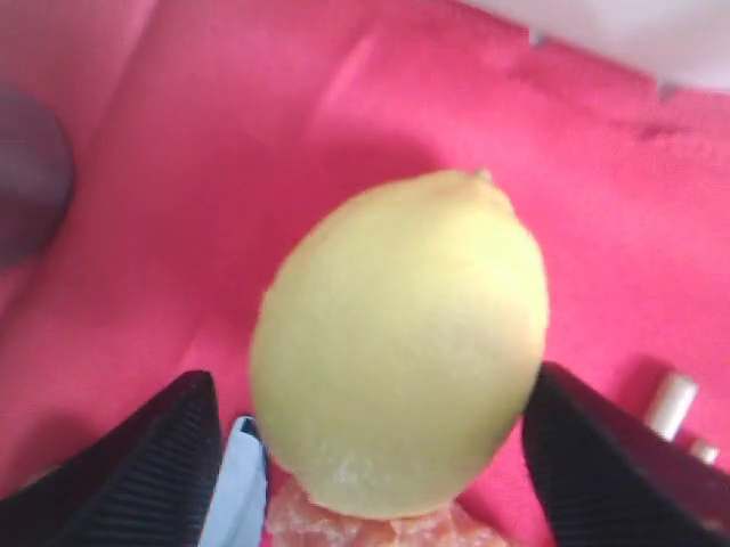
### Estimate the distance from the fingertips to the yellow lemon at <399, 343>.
29 mm.

